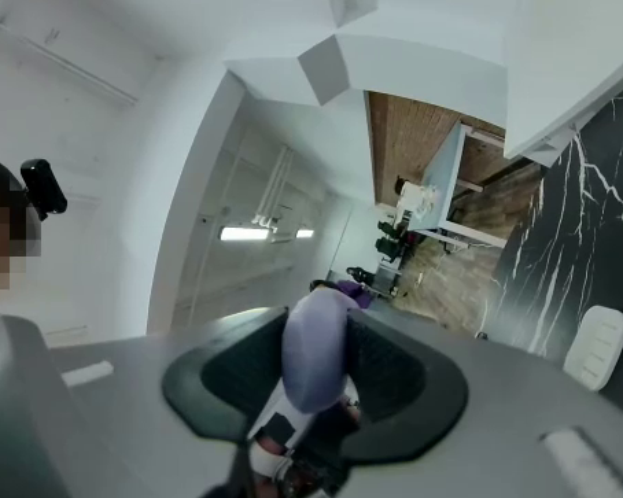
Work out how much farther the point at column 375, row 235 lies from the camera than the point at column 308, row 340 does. 4991 millimeters.
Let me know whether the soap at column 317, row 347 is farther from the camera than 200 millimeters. No.
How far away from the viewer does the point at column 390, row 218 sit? 4902 millimeters.
